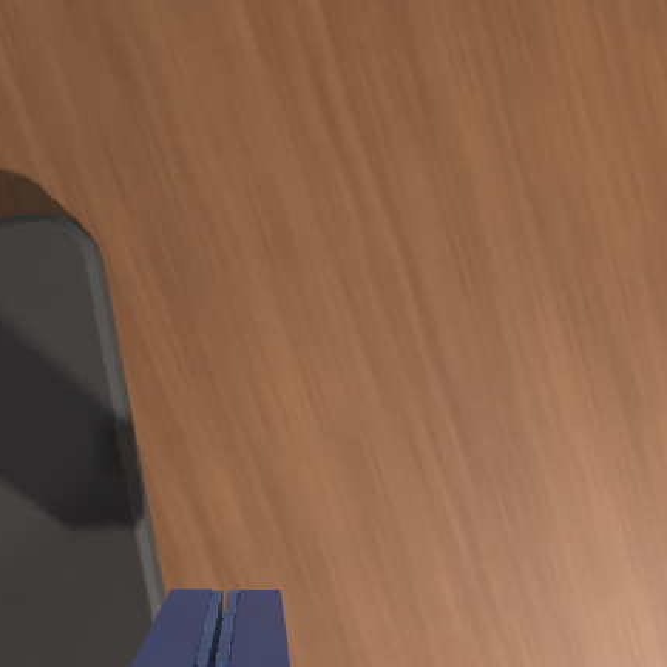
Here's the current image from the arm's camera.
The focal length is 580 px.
The distance from the gripper fingertips to the surface at (309, 513) is what in inches?
=> The surface at (309, 513) is located 1.2 inches from the end effector's fingertips.
